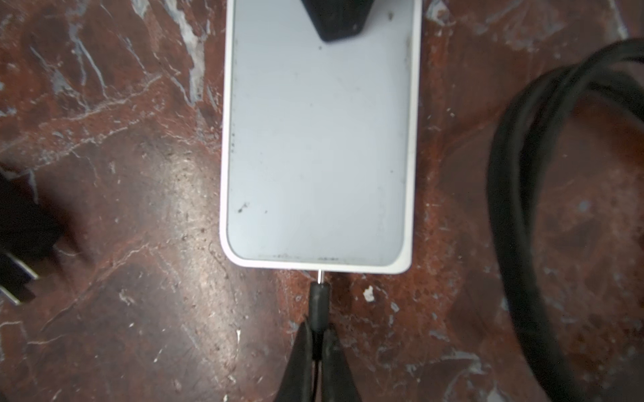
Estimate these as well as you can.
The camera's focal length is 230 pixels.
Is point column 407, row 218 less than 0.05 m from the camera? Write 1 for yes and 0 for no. 0
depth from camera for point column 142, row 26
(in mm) I'd estimate 106 mm.
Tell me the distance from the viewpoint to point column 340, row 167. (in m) The depth is 0.085 m.
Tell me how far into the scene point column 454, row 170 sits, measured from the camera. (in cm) Its depth is about 10.3 cm.
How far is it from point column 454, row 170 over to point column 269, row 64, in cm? About 9.0 cm apart.
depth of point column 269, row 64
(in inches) It's 3.4 in away.
